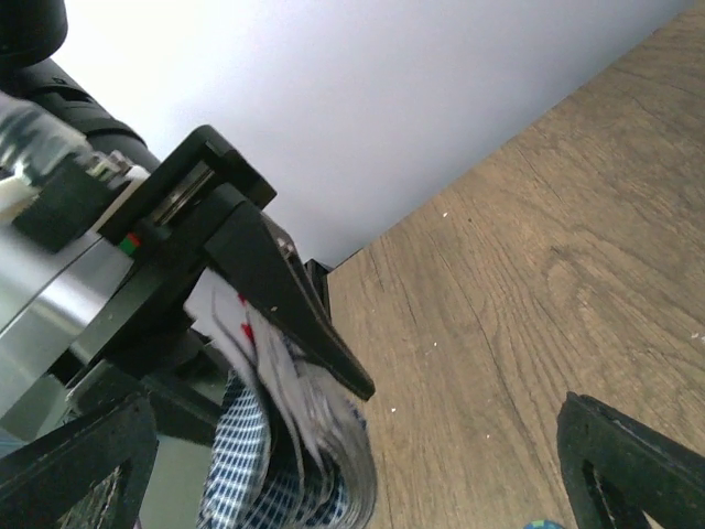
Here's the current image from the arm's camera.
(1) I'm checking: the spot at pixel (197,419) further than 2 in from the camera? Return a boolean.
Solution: true
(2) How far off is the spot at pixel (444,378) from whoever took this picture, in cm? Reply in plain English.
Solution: In this image, the depth of the spot at pixel (444,378) is roughly 41.5 cm.
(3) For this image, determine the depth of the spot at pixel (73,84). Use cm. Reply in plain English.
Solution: The camera sees the spot at pixel (73,84) at a depth of 16.2 cm.
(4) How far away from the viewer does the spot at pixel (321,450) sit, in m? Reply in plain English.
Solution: The camera sees the spot at pixel (321,450) at a depth of 0.101 m.
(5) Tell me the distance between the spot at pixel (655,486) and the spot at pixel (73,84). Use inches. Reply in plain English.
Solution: A string stretched from the spot at pixel (655,486) to the spot at pixel (73,84) would measure 8.2 in.
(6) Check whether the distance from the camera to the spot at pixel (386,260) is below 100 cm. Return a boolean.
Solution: true
